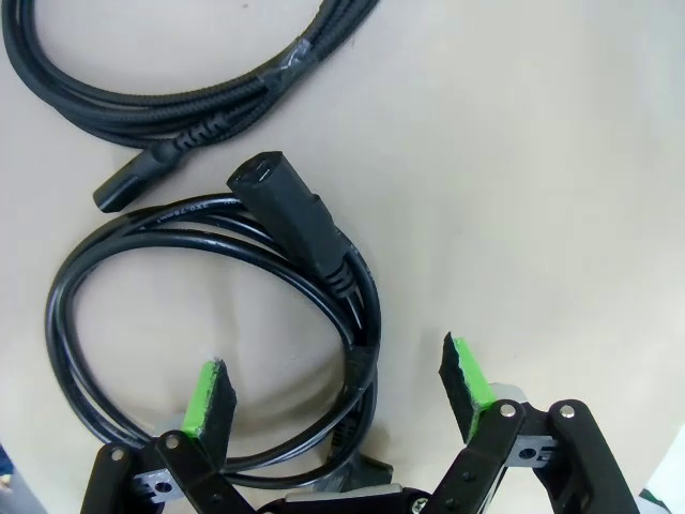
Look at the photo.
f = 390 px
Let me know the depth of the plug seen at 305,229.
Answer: 12.1 cm.
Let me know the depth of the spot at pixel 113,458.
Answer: 8.3 cm.
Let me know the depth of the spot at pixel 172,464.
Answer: 8.3 cm.
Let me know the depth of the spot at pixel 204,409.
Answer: 10.8 cm.
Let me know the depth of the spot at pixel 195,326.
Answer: 16.0 cm.
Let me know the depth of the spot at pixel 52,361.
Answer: 14.8 cm.
